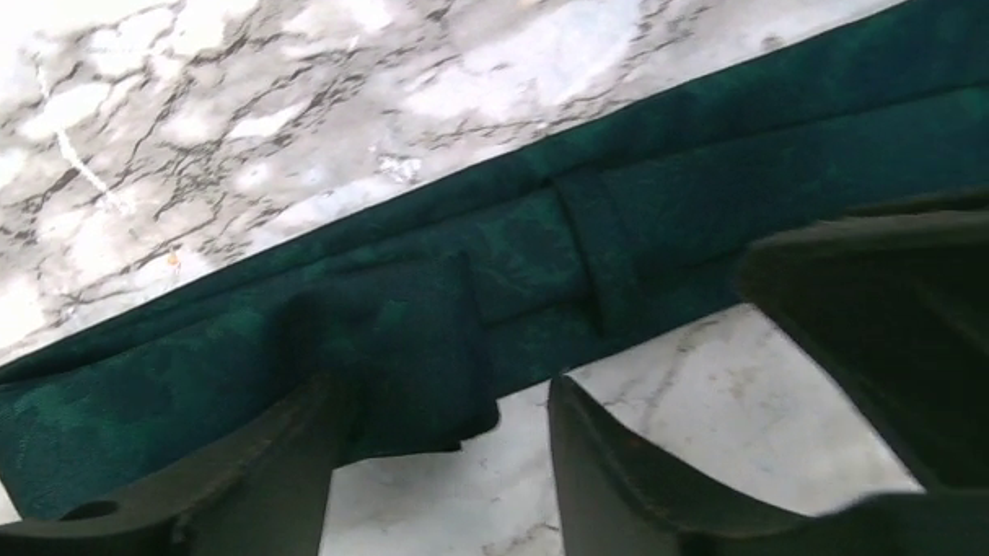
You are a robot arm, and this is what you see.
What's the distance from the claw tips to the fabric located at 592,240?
59 millimetres in a straight line.
